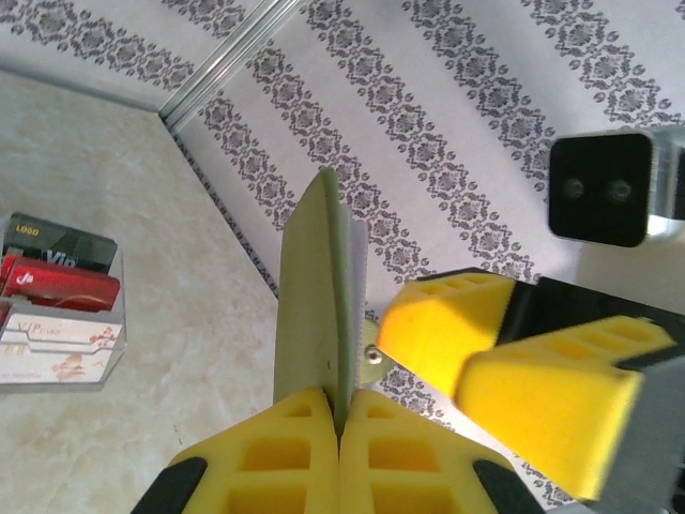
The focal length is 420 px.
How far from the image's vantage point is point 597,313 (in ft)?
0.514

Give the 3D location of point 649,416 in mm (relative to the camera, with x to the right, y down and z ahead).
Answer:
(75, 37, 99)

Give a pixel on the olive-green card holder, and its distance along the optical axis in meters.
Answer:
(308, 281), 0.096 meters

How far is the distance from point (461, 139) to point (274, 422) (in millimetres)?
671

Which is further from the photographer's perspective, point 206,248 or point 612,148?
point 206,248

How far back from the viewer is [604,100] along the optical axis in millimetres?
603

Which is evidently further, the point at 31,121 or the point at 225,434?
the point at 31,121

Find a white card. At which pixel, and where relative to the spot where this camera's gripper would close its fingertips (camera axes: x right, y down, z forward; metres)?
(59,347), offset (-0.222, 0.035, 0.240)

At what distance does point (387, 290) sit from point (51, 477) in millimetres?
540

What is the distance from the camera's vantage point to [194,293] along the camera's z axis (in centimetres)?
56.0

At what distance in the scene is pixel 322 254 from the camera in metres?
0.087

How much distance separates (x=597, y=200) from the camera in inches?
6.35

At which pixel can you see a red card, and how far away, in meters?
(59,281), 0.340 meters

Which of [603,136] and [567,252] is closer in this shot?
[603,136]

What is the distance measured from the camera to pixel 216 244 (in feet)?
2.207

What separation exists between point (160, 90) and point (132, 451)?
626 millimetres

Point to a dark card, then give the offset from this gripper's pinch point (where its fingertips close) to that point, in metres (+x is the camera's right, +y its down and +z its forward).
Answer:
[64,244], offset (-0.232, -0.048, 0.263)

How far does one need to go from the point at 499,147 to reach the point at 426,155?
113 mm

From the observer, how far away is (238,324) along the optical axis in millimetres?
595

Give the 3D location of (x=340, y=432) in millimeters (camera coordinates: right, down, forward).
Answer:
(1, 30, 74)

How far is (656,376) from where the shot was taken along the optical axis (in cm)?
9.7
